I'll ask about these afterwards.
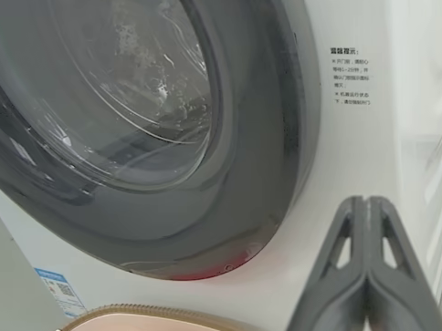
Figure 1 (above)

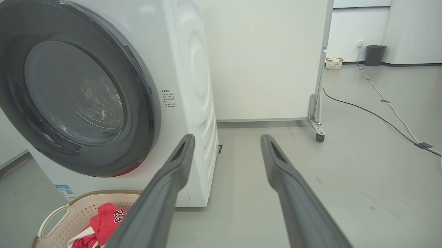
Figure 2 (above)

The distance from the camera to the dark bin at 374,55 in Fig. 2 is 93 in.
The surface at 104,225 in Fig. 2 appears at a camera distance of 19 in.
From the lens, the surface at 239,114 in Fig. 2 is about 44 in away.
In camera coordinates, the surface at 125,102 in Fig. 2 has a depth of 16 in.
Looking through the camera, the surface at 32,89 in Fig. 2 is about 18 in away.
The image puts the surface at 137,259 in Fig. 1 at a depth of 21 in.
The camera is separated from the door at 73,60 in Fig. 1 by 22 in.
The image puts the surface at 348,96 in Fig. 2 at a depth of 60 in.
